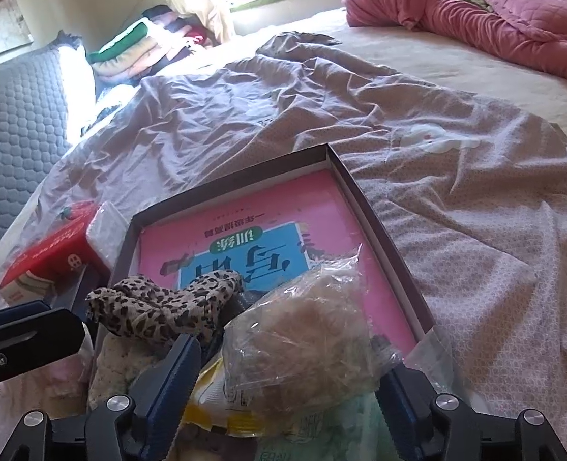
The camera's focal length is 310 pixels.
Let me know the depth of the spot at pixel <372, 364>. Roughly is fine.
around 3 inches
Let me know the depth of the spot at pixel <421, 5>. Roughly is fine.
around 26 inches
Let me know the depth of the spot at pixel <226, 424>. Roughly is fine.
around 5 inches
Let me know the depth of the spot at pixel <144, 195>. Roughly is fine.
around 17 inches
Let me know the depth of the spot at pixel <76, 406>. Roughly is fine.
around 6 inches
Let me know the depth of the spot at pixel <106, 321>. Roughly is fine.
around 6 inches
